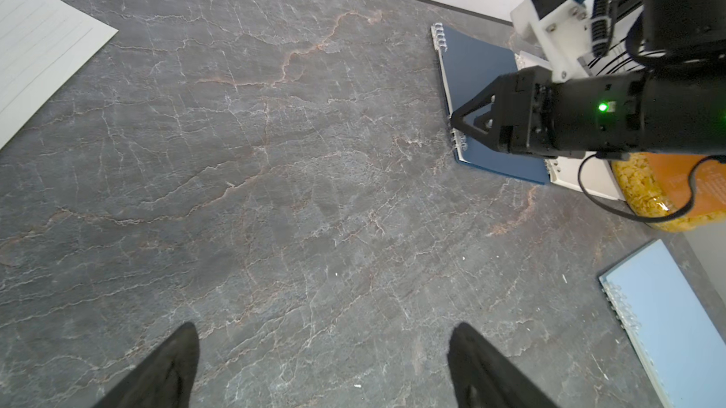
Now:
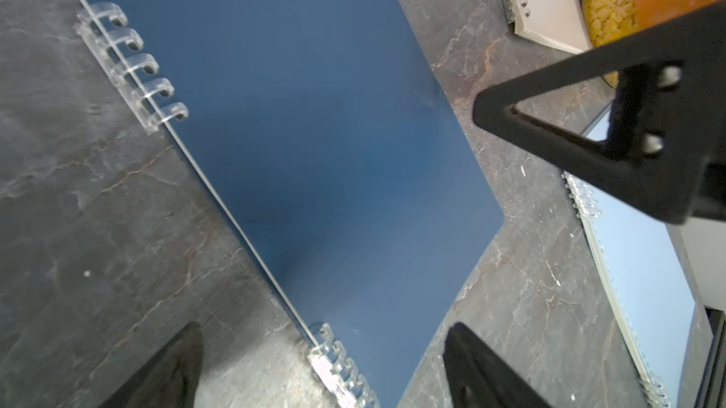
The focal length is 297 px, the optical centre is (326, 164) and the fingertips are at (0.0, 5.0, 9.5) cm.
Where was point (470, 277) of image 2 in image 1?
[522, 342]
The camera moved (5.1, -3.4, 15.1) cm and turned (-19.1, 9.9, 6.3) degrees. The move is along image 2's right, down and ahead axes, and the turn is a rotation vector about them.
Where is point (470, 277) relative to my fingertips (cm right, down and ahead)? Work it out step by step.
Match in image 1: (522, 342)
Lens distortion: small, but non-square pixels can throw off triangulation
Depth ~ 18.9 cm
Right of the camera ~ 9.2 cm
Down from the camera ~ 6.7 cm
From the fingertips = (right, down, depth) - fingertips = (9.2, 6.7, 18.9) - (0.0, 5.0, 9.5) = (9.2, 1.7, 9.4) cm
Between the fingers? no
